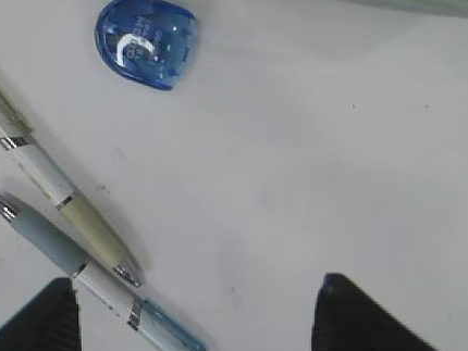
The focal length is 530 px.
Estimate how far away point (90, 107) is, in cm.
25.1
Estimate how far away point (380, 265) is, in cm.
26.8
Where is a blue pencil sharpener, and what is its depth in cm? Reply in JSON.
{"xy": [145, 34], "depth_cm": 22.8}
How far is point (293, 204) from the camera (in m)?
0.261
